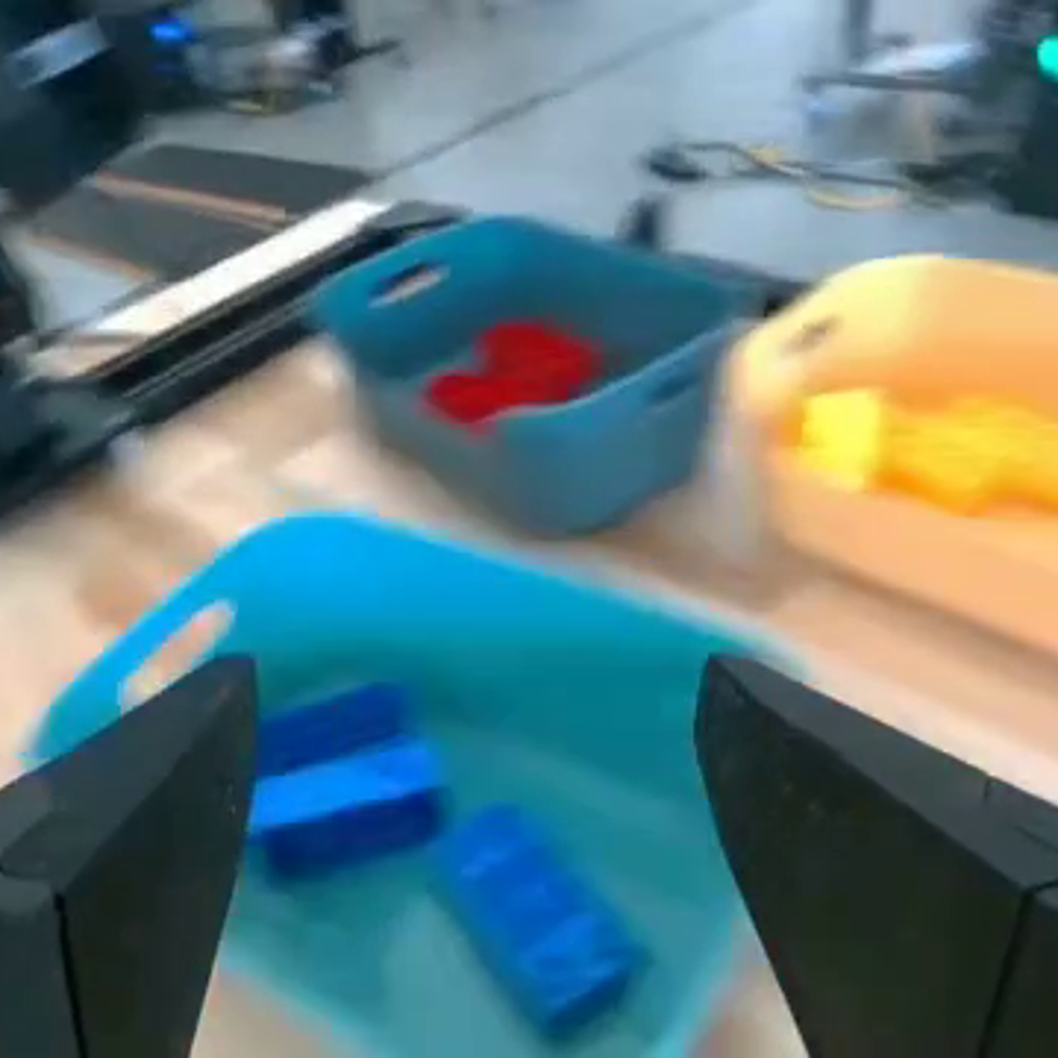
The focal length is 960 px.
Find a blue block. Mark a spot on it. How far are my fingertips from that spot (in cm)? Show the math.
Where the fingertips would meet: pixel (483, 697), depth ≈ 10.9 cm
Blue block: pixel (559, 950), depth ≈ 26.7 cm
Forward = object depth - fingertip depth = 26.7 - 10.9 = 15.8 cm
Right of the fingertips ≈ 3.7 cm
Down from the fingertips ≈ 9.8 cm
Straight-line distance = sqrt(forward^2 + right^2 + down^2) = sqrt(15.8^2 + 3.7^2 + 9.8^2) = 19.0 cm
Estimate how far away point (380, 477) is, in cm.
49.9
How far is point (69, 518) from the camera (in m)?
0.518
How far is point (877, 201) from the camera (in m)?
2.651
